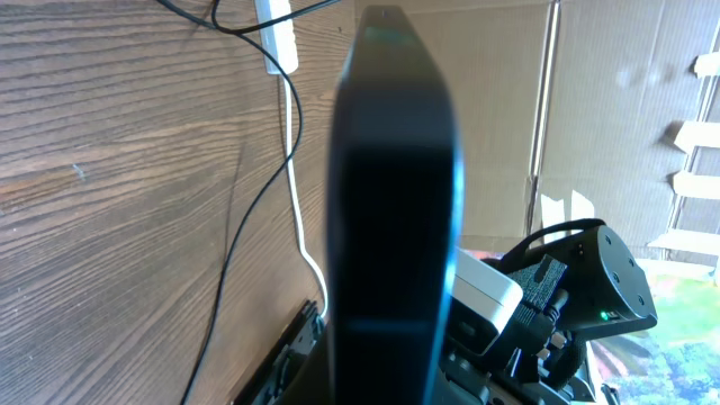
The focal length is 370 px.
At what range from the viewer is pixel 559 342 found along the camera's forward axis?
247mm

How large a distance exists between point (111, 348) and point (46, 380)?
5.0 cm

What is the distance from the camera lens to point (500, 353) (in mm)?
200

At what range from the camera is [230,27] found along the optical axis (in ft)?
1.450

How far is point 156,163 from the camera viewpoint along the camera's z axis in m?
0.349

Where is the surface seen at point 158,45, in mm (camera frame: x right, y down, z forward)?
(-192, -149, 344)

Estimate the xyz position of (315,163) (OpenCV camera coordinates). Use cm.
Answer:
(-8.7, -7.5, 70.0)

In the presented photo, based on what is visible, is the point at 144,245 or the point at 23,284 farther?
the point at 144,245

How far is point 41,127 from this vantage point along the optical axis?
25.4 cm

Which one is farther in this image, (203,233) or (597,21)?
(597,21)

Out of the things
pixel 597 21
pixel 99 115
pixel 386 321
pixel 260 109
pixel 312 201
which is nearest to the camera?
pixel 386 321

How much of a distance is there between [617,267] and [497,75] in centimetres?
71.4

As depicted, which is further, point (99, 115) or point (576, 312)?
point (99, 115)

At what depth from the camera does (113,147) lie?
1.005 ft

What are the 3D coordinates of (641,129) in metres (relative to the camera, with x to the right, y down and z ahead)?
(0.609, -0.159, 0.785)

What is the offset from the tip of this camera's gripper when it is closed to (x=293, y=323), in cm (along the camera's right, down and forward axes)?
(-11.7, 17.6, 54.2)

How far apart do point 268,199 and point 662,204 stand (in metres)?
0.865

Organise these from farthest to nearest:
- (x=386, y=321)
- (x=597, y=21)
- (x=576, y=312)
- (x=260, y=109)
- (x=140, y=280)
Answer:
1. (x=597, y=21)
2. (x=260, y=109)
3. (x=140, y=280)
4. (x=576, y=312)
5. (x=386, y=321)

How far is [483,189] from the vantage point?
3.044 feet

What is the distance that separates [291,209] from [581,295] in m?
0.475

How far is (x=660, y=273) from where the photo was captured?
2.871 ft

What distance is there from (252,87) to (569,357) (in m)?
0.460

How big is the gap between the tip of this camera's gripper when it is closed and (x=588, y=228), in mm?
203

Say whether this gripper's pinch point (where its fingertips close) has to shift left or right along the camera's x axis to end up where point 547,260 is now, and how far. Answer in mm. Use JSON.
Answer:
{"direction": "right", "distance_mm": 110}

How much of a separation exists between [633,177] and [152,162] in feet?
3.093

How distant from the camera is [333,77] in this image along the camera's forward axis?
0.767 meters

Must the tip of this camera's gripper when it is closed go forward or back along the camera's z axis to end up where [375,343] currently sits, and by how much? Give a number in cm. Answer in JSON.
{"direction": "back", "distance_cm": 4.7}
